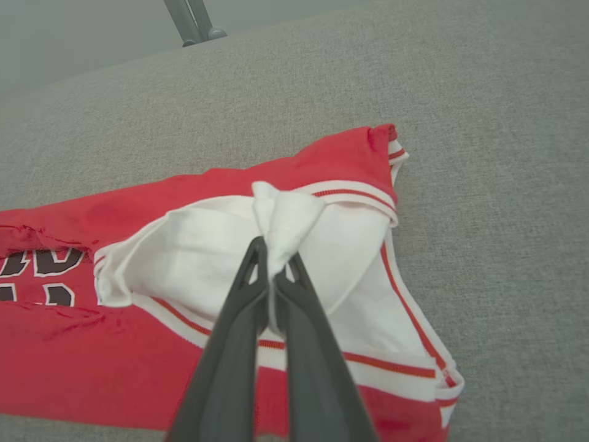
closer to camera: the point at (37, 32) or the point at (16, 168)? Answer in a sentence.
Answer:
Weighing the point at (37, 32) against the point at (16, 168) for camera distance, the nearer is the point at (16, 168).
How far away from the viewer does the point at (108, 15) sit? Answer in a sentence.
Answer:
The z-distance from the camera to the point at (108, 15) is 50.4 cm.
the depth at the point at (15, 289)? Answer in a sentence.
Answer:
The image puts the point at (15, 289) at a depth of 17.6 cm.
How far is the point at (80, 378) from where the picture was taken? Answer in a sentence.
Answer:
Judging by eye, the point at (80, 378) is 14.8 cm from the camera.
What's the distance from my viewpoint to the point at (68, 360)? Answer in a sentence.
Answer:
Judging by eye, the point at (68, 360) is 15.1 cm from the camera.
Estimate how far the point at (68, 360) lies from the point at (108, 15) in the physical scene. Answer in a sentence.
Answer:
Between the point at (108, 15) and the point at (68, 360), the distance is 61.4 cm.
